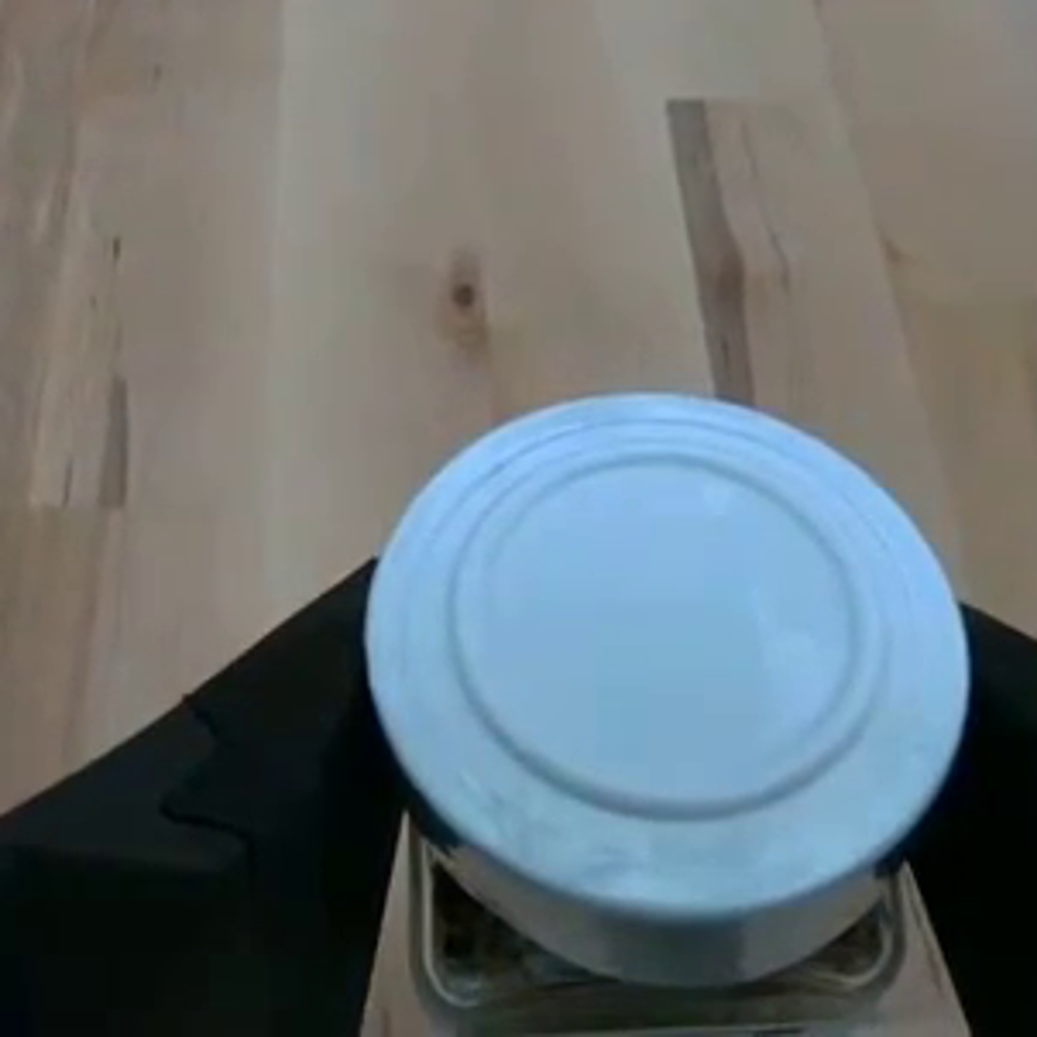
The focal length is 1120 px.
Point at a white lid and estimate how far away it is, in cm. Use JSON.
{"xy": [664, 636], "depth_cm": 8.1}
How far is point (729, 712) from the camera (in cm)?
7.7
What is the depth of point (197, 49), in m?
0.260
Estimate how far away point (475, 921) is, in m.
0.089
